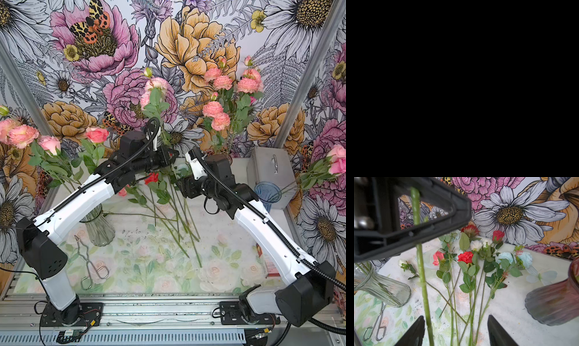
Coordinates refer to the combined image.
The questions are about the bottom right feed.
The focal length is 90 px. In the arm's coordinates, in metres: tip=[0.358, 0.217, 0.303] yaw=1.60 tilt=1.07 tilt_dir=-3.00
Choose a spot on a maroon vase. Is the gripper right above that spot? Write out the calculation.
Maroon vase: pixel (556, 301)
Spot straight below the gripper: (473, 329)
Offset right in the picture ≈ 0.204 m
Offset up in the picture ≈ 0.048 m
Picture right, in the arm's axes = (cos(yaw), sin(yaw)) = (cos(1.60), sin(1.60)) = (-0.029, 1.000)
Picture up, in the arm's axes = (-sin(yaw), cos(yaw)) = (-1.000, -0.029)
Move = offset right × picture right + offset up × picture up = 0.204 × (-0.029, 1.000) + 0.048 × (-1.000, -0.029) = (-0.054, 0.203) m
Goal = tip + move = (0.358, 0.217) + (-0.054, 0.203) = (0.304, 0.420) m
Length of the move = √((-0.054)² + 0.203²) = 0.210 m
Lined up (within 0.02 m)? 0.210 ≥ 0.02, so no
